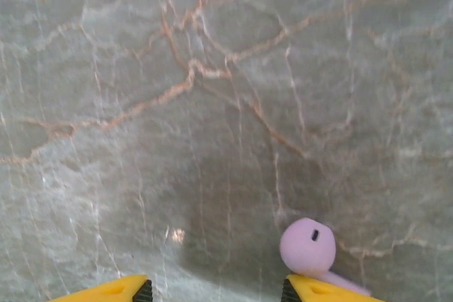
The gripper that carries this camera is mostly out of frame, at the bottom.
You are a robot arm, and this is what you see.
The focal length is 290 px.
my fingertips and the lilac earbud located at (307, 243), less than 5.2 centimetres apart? yes
